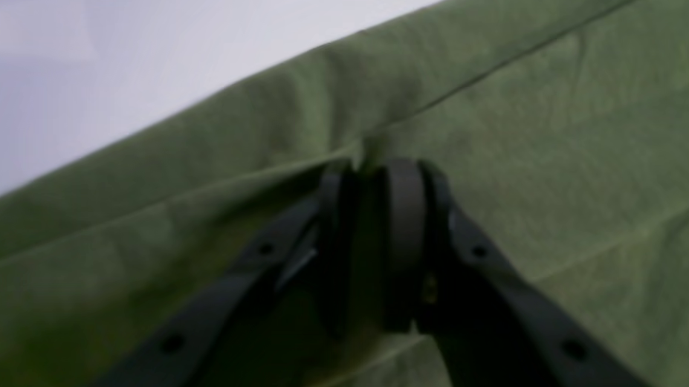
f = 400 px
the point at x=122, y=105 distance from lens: 5 in
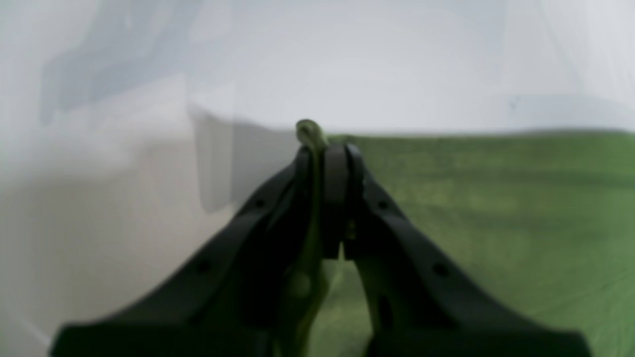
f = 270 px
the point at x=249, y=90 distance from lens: 5 in
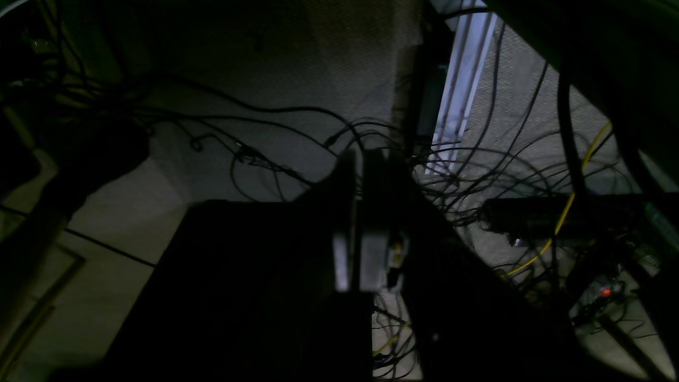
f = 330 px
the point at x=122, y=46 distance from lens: 26 in
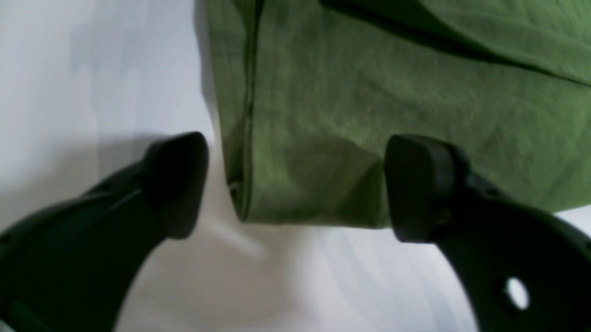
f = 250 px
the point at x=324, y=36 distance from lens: 5 in
